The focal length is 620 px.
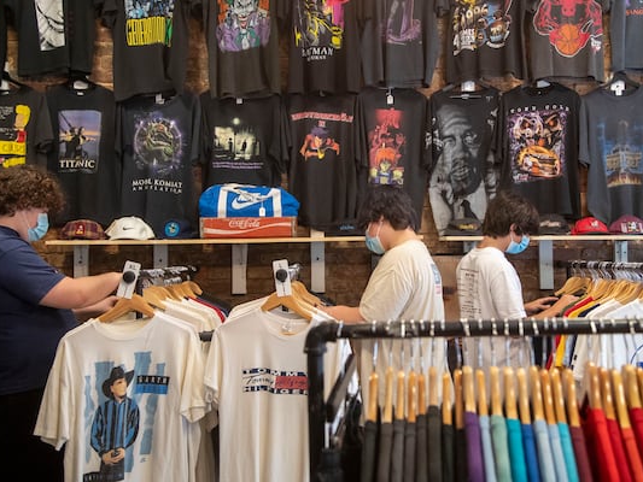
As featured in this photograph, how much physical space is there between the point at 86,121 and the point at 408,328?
3.17m

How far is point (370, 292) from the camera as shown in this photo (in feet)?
8.40

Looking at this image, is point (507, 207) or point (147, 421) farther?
point (507, 207)

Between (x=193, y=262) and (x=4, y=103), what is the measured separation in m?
1.54

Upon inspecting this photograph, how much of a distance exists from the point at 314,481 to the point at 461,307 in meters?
1.73

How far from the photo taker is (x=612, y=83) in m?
4.07

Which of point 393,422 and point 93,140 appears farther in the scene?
point 93,140

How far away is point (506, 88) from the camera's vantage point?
425cm

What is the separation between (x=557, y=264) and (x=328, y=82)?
1.88m

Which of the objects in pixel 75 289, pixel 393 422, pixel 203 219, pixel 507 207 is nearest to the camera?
pixel 393 422

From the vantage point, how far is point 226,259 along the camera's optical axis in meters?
4.12

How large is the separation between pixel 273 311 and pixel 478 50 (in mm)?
2419

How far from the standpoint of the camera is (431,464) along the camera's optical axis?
1.36 m

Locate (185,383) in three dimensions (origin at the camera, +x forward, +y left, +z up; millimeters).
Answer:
(2134, 468, -490)

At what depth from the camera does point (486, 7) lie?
12.9 feet

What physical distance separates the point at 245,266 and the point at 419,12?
76.8 inches

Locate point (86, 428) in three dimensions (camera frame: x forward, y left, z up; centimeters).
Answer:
(215, 82, -65)

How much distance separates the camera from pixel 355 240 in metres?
3.84

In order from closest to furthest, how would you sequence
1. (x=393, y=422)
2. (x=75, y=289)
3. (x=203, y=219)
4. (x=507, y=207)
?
(x=393, y=422) → (x=75, y=289) → (x=507, y=207) → (x=203, y=219)

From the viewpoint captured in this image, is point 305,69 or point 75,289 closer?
point 75,289

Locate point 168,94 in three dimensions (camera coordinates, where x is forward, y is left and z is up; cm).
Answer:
(395, 97, 93)

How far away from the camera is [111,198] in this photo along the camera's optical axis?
391 centimetres

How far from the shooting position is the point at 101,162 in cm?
391
